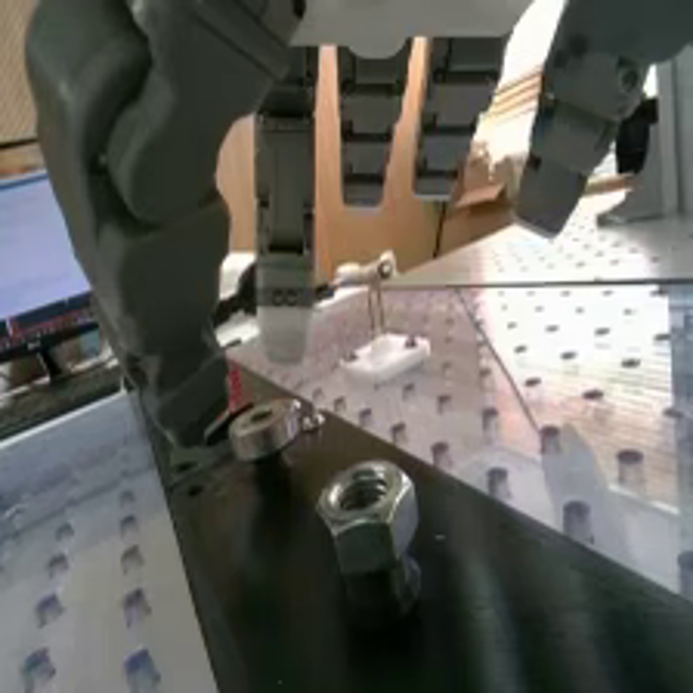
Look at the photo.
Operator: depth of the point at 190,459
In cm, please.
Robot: 18.1cm
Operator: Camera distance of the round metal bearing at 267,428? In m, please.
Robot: 0.136m
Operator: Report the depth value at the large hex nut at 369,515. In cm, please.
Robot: 7.9cm
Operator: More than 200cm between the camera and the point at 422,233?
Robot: Yes
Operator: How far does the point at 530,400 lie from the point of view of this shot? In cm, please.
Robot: 15.3cm
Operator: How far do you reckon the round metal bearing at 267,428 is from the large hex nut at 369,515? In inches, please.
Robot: 2.5in
